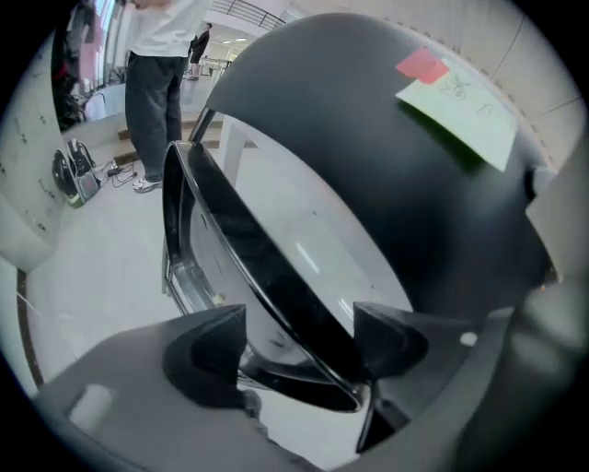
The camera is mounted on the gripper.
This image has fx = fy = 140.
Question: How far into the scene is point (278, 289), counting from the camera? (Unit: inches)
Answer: 3.8 in

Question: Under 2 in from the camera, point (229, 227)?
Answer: Nope

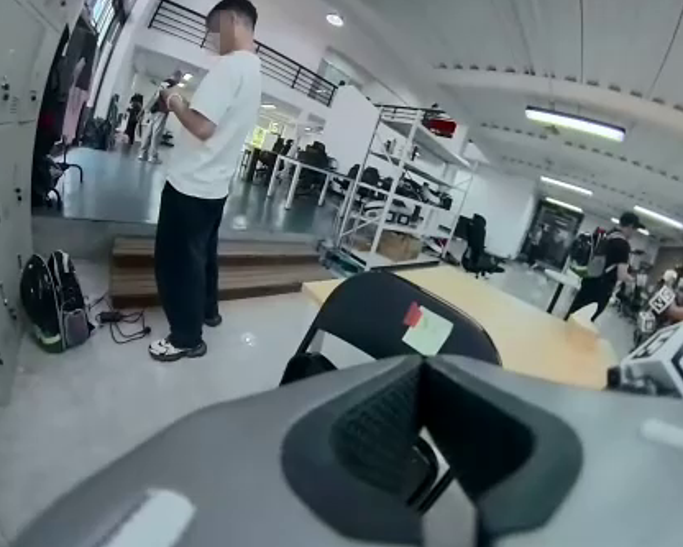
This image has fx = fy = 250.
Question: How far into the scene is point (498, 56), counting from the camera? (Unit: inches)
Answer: 63.7 in

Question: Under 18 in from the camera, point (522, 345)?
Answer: Nope

